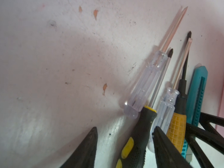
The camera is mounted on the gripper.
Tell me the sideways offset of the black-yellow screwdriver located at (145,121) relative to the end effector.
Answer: Relative to the jaws, the side-to-side position of the black-yellow screwdriver located at (145,121) is 2.3 cm right.
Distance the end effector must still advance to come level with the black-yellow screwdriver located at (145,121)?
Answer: Measured along the approach axis, the fingertips are short of the black-yellow screwdriver located at (145,121) by 1.4 cm.
